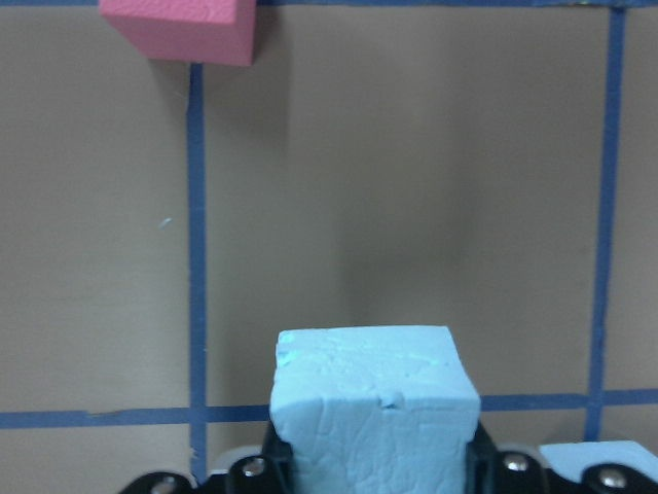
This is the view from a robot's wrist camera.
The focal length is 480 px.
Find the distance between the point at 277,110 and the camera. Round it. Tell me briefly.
The point at 277,110 lies at roughly 27 centimetres from the camera.
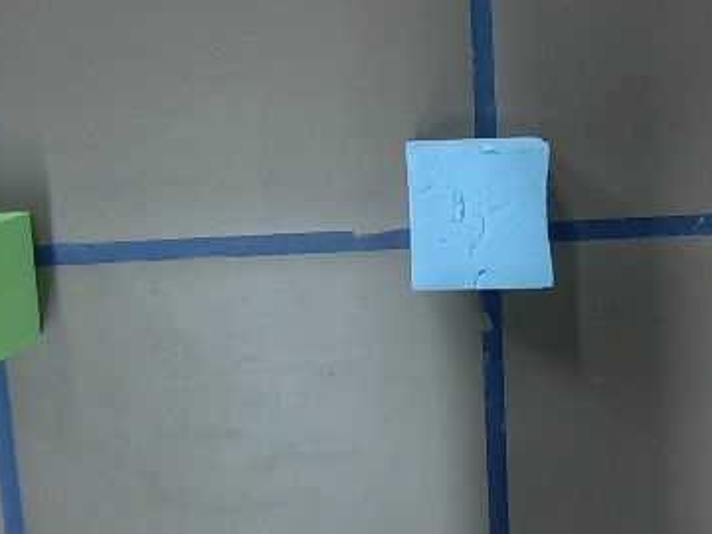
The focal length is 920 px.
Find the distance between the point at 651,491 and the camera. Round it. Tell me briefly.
The point at 651,491 lies at roughly 45 centimetres from the camera.
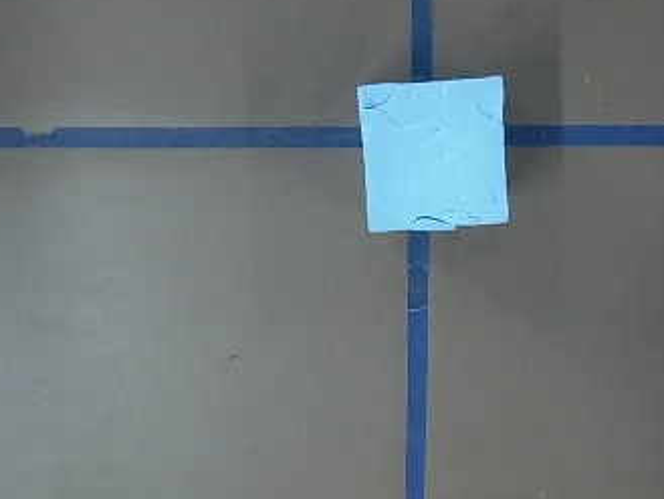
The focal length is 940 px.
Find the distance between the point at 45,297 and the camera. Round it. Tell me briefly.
The point at 45,297 lies at roughly 48 centimetres from the camera.
